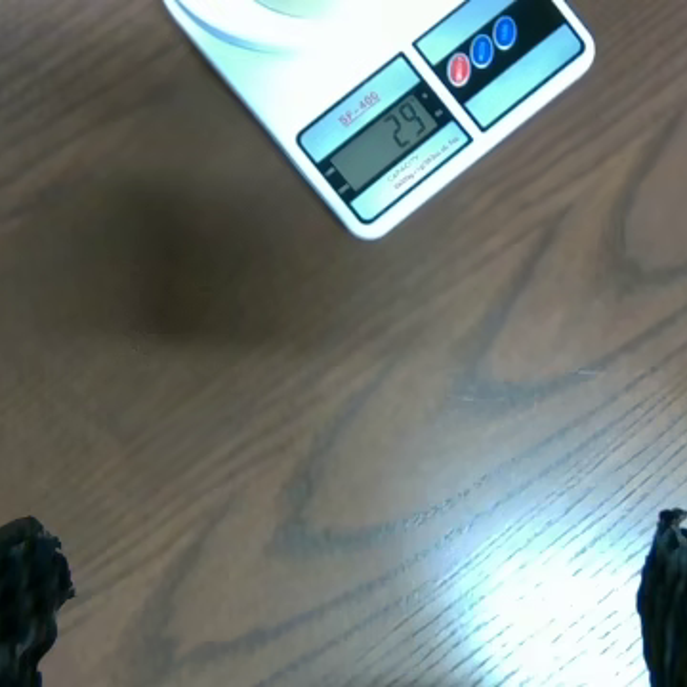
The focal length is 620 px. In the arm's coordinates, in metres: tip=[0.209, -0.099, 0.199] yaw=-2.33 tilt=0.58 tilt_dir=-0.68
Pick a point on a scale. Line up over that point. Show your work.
Scale: at (386, 86)
Spot straight below the gripper: (373, 464)
Offset right in the image ~ 0.005 m
Offset up in the image ~ 0.180 m
Image right, in the arm's axes = (cos(yaw), sin(yaw)) = (cos(-2.33), sin(-2.33)) = (-0.688, -0.725)
Image up, in the arm's axes = (-sin(yaw), cos(yaw)) = (0.725, -0.688)
Move = offset right * image right + offset up * image up = 0.005 * (-0.688, -0.725) + 0.180 * (0.725, -0.688) = (0.127, -0.127) m
Goal = tip + move = (0.209, -0.099) + (0.127, -0.127) = (0.336, -0.226) m
Length of the move = sqrt(0.127**2 + (-0.127)**2) = 0.180 m
Already lined up (within 0.02 m)? 0.180 >= 0.02, so no
